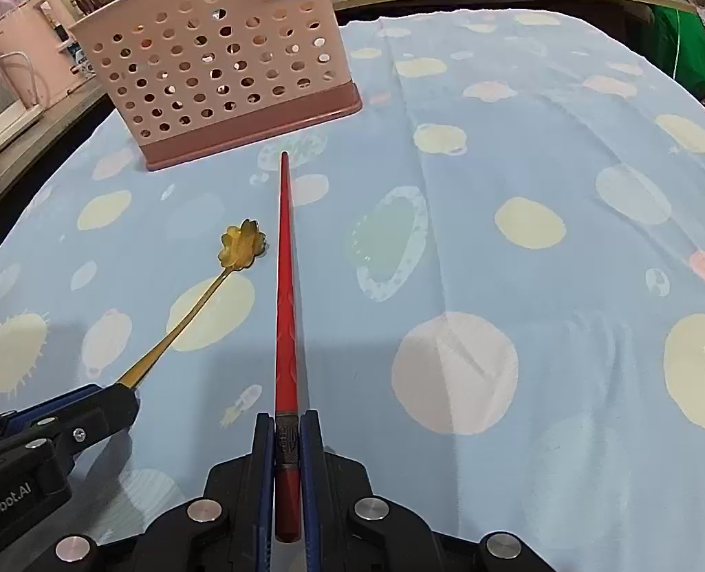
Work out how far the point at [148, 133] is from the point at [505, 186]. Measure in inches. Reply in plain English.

Just about 10.6 inches.

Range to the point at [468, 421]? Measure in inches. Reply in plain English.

5.2 inches from the camera.

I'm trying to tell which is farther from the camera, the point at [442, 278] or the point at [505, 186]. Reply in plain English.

The point at [505, 186].

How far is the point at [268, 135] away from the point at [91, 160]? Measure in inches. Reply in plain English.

9.0 inches or so.

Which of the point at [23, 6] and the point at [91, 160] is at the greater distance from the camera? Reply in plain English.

It would be the point at [23, 6].

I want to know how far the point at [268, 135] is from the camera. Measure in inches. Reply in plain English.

It's roughly 12.0 inches from the lens.

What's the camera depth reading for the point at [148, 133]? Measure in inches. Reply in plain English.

Estimated at 11.9 inches.

